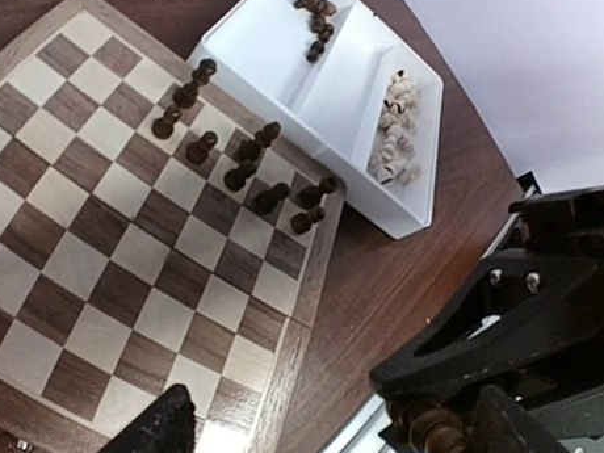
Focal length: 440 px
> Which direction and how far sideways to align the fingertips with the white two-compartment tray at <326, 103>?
left: 1 cm
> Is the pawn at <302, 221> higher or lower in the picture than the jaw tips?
higher
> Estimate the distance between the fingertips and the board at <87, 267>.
about 19 cm
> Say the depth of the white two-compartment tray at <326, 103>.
about 47 cm
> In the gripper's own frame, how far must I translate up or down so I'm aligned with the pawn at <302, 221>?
down: 7 cm
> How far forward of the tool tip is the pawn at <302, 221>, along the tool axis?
about 23 cm
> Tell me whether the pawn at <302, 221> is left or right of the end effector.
left
